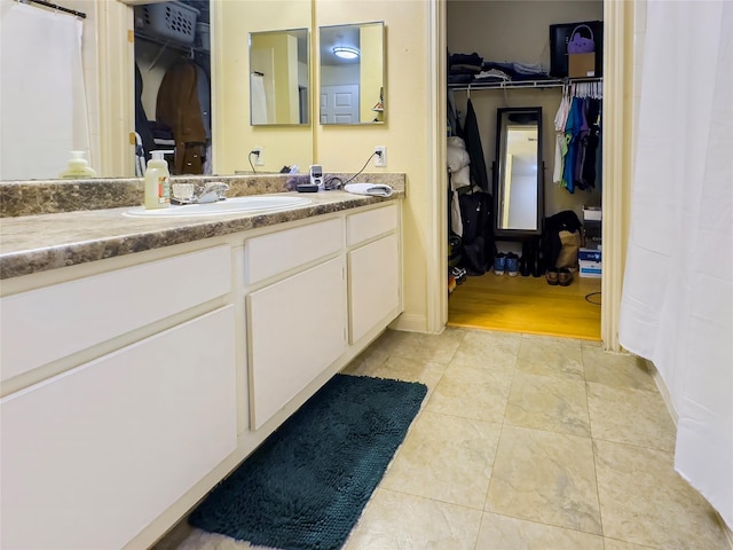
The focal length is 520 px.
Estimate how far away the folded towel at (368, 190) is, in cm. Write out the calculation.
Edge pixels: (343, 187), (392, 190)
Actual size ≈ 22.7 cm
Apparent size = √((392 - 343)² + (190 - 187)²) = 49 px
Depth = focal length · actual size / apparent size = 520 · 22.7 / 49 = 240.9 cm
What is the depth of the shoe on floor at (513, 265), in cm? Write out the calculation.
Edge pixels: (511, 252), (511, 276)
Actual size ≈ 20.9 cm
Apparent size = 276 - 252 = 24 px
Depth = focal length · actual size / apparent size = 520 · 20.9 / 24 = 452.8 cm
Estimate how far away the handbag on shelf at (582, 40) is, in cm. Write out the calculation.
Edge pixels: (581, 24), (581, 53)
Actual size ≈ 23.7 cm
Apparent size = 53 - 24 = 29 px
Depth = focal length · actual size / apparent size = 520 · 23.7 / 29 = 425.0 cm
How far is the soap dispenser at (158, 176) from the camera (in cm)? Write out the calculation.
Edge pixels: (157, 150), (156, 208)
Actual size ≈ 17.3 cm
Apparent size = √((157 - 156)² + (208 - 150)²) = 58 px
Depth = focal length · actual size / apparent size = 520 · 17.3 / 58 = 155.1 cm
